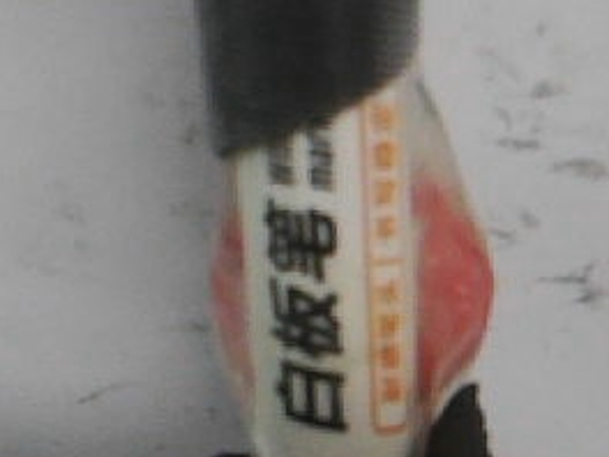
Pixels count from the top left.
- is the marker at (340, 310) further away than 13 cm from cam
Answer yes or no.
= no
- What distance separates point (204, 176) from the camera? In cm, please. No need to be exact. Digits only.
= 15
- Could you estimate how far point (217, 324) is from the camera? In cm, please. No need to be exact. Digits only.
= 11
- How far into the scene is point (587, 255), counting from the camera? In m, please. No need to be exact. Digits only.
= 0.15
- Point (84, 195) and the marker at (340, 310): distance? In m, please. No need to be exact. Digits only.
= 0.06
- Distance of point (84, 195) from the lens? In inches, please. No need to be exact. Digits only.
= 6
